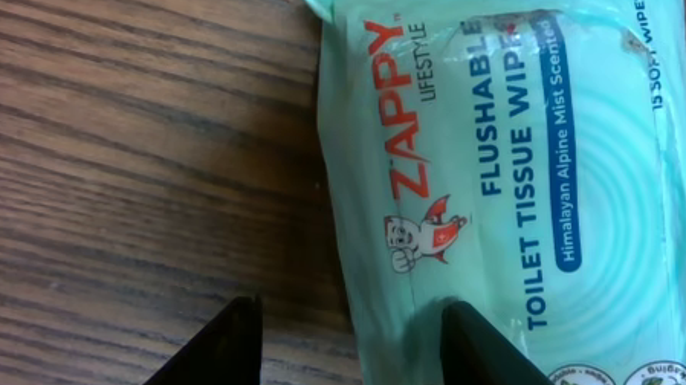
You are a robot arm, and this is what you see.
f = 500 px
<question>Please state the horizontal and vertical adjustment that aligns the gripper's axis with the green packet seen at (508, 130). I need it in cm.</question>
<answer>right 2.7 / up 3.7</answer>
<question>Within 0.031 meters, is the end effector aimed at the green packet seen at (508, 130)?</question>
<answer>No</answer>
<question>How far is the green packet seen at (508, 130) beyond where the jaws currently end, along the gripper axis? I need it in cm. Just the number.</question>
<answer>0.9</answer>
